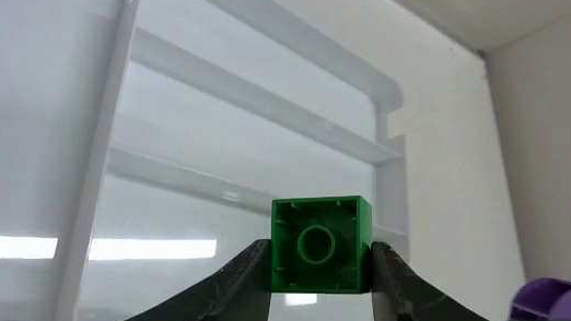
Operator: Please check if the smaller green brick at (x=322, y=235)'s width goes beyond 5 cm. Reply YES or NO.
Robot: NO.
